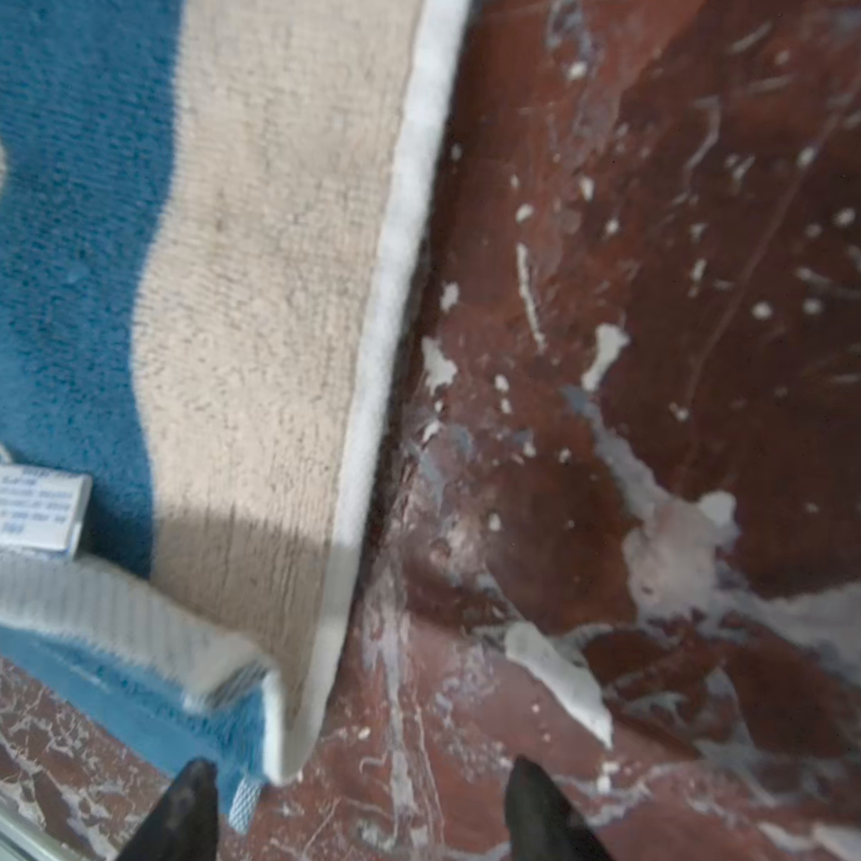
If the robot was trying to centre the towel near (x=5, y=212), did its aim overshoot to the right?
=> Yes.
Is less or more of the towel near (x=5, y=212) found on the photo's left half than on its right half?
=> More.
